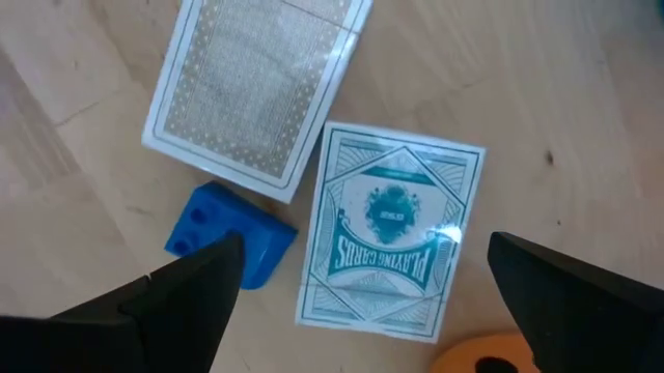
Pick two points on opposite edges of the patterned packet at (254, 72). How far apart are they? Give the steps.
True size ≈ 6.5 cm
Edge pixels: (171, 39), (331, 103)
Size in pixels = √((331 − 171)² + (103 − 39)²) = 172 px
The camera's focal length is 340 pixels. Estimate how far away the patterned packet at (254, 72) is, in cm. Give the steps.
Depth = focal length × true size / size in pixels = 340 × 6.5 / 172 = 12.8 cm
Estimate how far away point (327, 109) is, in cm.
13.1
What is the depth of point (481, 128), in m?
0.15
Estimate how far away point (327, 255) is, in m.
0.14
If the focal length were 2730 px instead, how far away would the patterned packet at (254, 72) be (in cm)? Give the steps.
Depth = focal length × true size / size in pixels = 2730 × 6.5 / 172 = 103.2 cm
